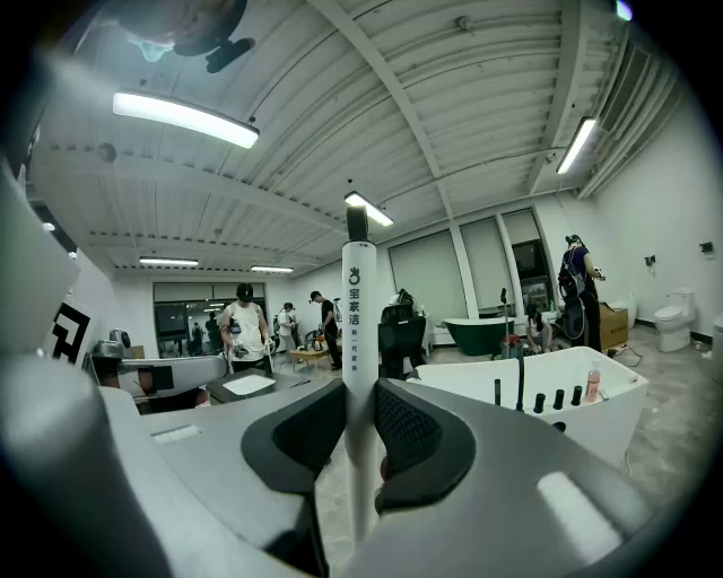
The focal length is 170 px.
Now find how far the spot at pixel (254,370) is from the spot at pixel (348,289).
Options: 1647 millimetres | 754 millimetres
1647 millimetres
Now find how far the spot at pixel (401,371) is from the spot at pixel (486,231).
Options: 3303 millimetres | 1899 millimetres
3303 millimetres
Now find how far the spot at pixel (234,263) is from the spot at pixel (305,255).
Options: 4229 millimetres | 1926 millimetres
1926 millimetres
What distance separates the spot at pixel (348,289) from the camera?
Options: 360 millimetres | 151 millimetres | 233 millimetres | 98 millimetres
98 millimetres
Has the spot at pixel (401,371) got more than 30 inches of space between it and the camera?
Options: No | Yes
Yes
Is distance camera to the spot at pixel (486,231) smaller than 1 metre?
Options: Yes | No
No
